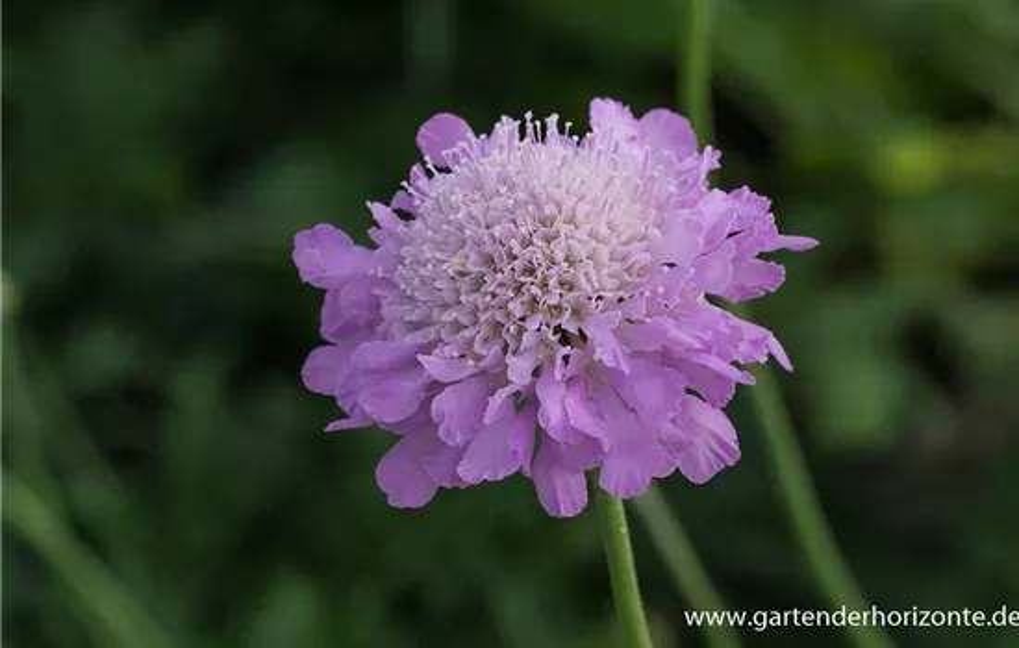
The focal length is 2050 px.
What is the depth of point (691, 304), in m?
0.192
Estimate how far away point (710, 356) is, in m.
0.186
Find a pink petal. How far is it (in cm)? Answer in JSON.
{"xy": [706, 441], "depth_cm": 18.9}
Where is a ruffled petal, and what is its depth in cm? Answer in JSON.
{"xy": [627, 448], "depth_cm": 18.4}
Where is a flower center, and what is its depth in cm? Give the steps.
Location: (523, 241)
Edge pixels: (401, 310), (645, 180)
Size in pixels = sqrt((645 - 401)^2 + (310 - 180)^2) = 276 px
Real size ≈ 2.7 cm
Distance = focal length * real size / size in pixels = 2050 * 2.7 / 276 = 20.1 cm
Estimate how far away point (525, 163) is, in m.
0.203
